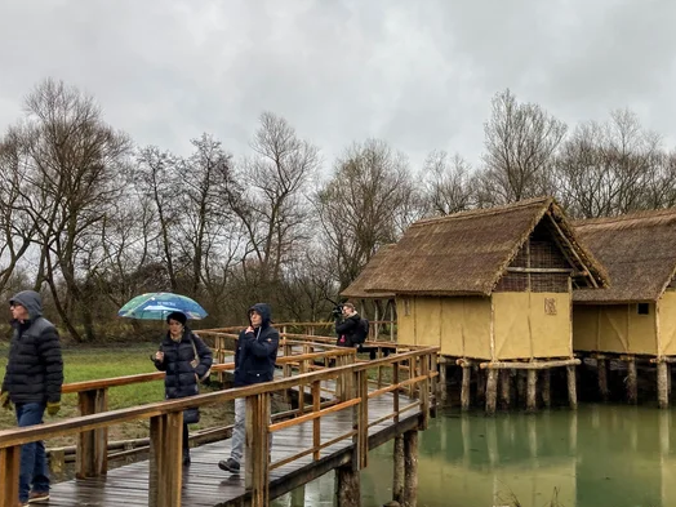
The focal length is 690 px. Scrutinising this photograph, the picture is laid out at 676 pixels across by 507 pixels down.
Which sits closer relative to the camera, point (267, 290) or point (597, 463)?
point (597, 463)

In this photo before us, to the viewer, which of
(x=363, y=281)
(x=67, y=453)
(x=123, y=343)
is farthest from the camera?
(x=123, y=343)

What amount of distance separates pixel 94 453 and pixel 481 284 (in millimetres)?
12589

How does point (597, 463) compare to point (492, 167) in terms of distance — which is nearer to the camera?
point (597, 463)

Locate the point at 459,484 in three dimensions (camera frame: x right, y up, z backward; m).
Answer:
(2.18, -4.14, -12.11)

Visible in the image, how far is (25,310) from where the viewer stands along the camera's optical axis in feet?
19.7

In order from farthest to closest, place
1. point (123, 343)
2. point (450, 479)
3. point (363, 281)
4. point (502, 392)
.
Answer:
point (123, 343), point (363, 281), point (502, 392), point (450, 479)

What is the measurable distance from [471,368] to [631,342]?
5190 mm

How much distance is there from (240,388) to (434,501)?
19.8ft

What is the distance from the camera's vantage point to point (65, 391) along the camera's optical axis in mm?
6595

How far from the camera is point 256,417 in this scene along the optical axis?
6516 mm

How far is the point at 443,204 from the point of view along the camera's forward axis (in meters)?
44.0

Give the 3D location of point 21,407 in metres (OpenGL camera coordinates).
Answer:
(-2.69, -1.31, -6.12)

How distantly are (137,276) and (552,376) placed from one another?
24.2 m

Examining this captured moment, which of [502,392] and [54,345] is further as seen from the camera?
[502,392]

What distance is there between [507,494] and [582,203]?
112ft

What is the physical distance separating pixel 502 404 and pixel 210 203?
2553cm

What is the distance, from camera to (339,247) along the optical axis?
136ft

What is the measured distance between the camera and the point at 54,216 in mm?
35265

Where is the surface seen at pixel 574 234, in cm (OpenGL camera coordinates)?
(690, 57, -1947)

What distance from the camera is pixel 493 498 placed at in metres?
11.0

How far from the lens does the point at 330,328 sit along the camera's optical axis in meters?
36.2

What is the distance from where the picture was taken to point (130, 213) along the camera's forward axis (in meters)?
39.8
